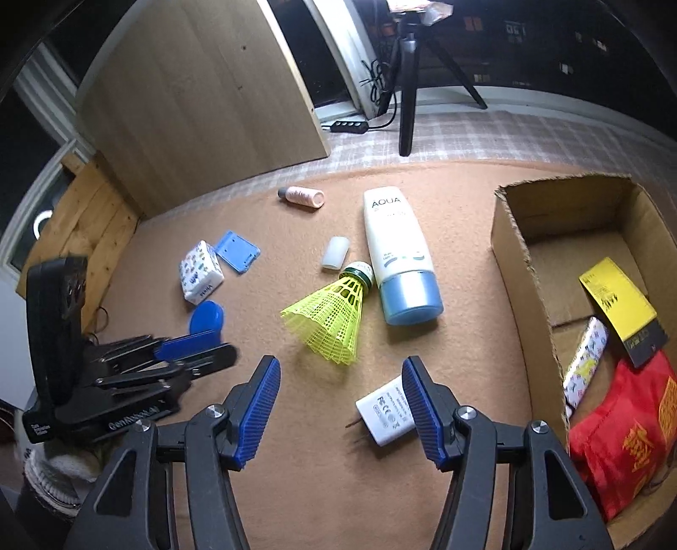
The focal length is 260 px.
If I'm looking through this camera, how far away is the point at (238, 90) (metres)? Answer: 0.267 m
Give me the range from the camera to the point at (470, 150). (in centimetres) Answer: 25.7 cm
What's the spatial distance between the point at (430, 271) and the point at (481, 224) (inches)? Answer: 3.2 in
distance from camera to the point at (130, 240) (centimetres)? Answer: 56.2 cm
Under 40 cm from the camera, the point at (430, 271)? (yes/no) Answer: Yes
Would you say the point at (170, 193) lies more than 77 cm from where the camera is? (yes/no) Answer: No
